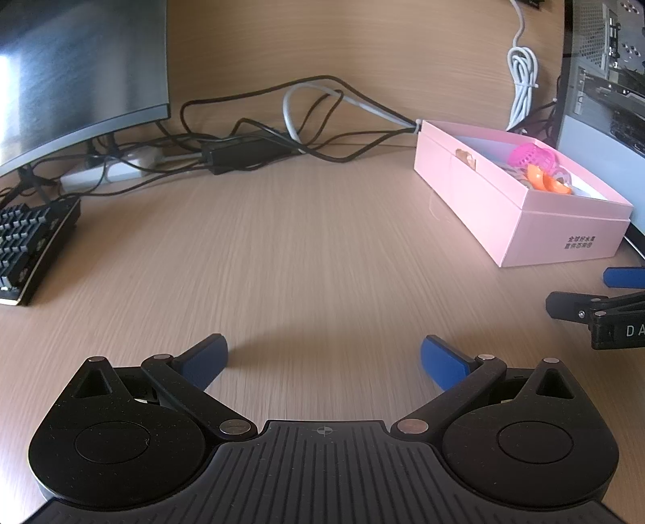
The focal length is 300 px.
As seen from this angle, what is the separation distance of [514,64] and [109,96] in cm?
58.1

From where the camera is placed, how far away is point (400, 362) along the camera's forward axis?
152mm

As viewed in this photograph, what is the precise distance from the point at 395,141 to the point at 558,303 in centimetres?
35.7

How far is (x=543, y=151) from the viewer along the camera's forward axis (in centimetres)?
29.4

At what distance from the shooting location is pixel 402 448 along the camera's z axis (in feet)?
0.173

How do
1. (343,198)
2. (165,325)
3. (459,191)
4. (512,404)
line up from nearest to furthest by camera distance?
(512,404) < (165,325) < (459,191) < (343,198)

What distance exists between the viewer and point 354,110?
1.333ft

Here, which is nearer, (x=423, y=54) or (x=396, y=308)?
(x=396, y=308)

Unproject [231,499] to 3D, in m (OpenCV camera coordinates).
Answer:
(-0.016, 0.040, 0.038)

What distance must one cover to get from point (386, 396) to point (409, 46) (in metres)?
0.450

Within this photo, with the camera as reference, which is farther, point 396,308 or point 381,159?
point 381,159

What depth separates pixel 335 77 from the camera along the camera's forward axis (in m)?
0.348

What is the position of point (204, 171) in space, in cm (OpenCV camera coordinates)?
(-16.2, -12.3, 36.3)

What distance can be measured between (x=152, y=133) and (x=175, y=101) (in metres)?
0.067

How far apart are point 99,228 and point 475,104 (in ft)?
1.840

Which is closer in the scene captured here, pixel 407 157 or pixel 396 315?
pixel 396 315

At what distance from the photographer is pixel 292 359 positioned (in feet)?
0.503

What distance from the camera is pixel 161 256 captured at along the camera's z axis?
0.727 ft

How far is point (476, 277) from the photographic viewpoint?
0.206 metres

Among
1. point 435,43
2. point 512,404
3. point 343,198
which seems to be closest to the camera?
point 512,404

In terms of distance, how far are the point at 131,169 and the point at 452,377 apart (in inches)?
17.84

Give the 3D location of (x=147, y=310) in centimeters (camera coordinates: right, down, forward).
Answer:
(-12.1, 3.1, 17.6)

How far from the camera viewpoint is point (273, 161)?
1.249 feet
